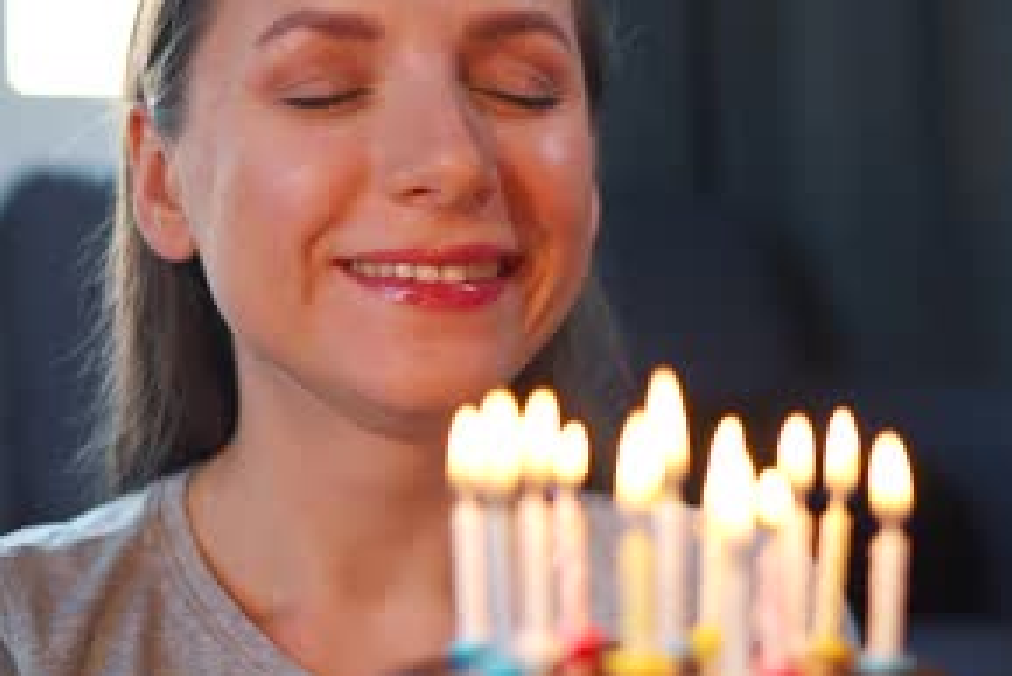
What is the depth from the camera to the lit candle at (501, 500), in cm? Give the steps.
Edge pixels: (499, 388), (511, 643)
True size across the view ≈ 9.2 cm
Size in the image = sqrt((511 - 499)^2 + (643 - 388)^2) = 255 px
Focal length ≈ 2220 px
Depth = focal length * true size / size in the image = 2220 * 9.2 / 255 = 80.1 cm
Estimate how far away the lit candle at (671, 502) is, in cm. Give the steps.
Edge pixels: (664, 365), (683, 654)
True size across the view ≈ 10.6 cm
Size in the image = sqrt((683 - 664)^2 + (654 - 365)^2) = 290 px
Depth = focal length * true size / size in the image = 2220 * 10.6 / 290 = 81.1 cm
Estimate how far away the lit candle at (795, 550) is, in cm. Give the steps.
Edge pixels: (795, 411), (794, 658)
True size across the view ≈ 8.9 cm
Size in the image = sqrt((795 - 794)^2 + (658 - 411)^2) = 247 px
Depth = focal length * true size / size in the image = 2220 * 8.9 / 247 = 80.0 cm
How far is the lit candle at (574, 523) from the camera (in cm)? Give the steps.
Edge pixels: (568, 421), (579, 653)
True size across the view ≈ 8.3 cm
Size in the image = sqrt((579 - 568)^2 + (653 - 421)^2) = 232 px
Depth = focal length * true size / size in the image = 2220 * 8.3 / 232 = 79.4 cm
